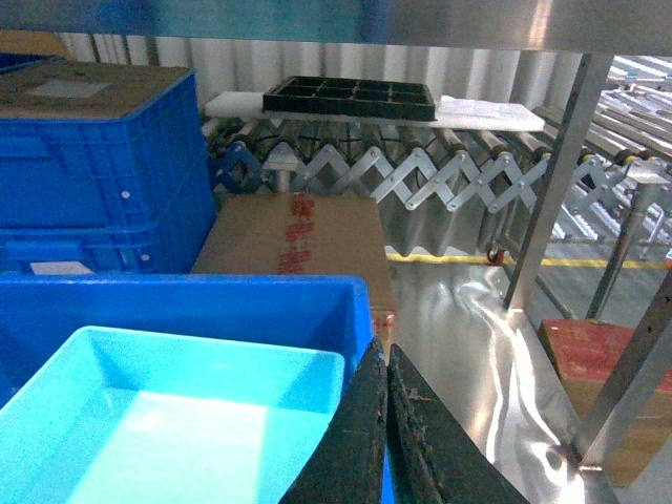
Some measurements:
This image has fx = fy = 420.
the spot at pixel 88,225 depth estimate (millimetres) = 628
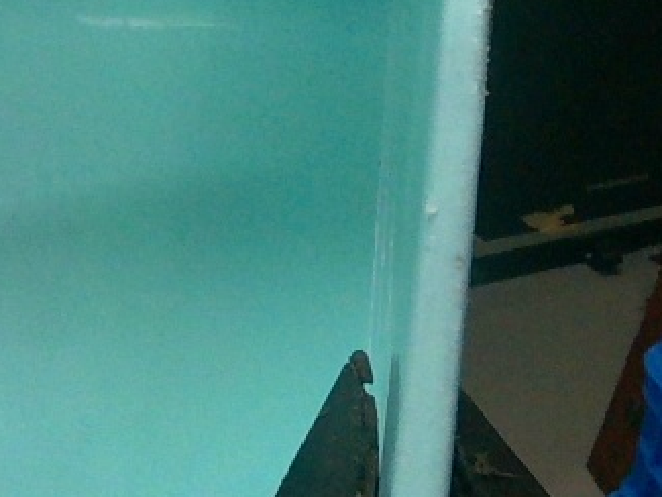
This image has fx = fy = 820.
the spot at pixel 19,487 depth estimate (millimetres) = 160
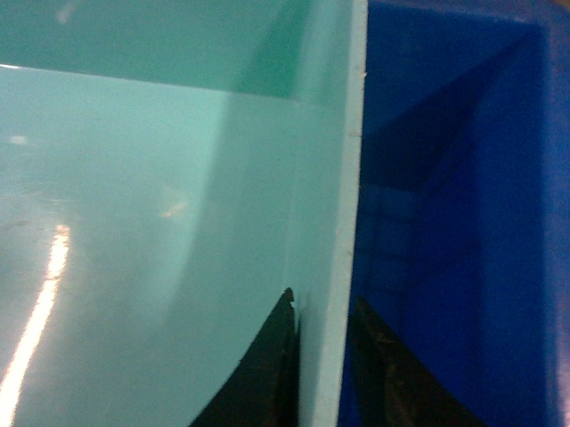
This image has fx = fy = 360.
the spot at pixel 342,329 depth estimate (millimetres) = 67
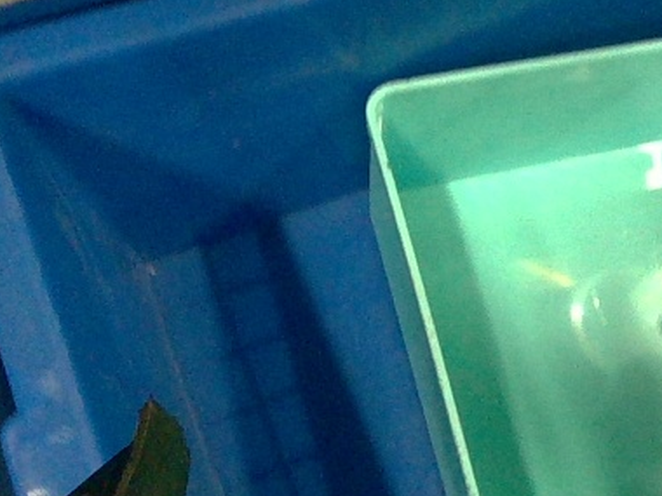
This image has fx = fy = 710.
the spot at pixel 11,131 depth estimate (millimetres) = 244
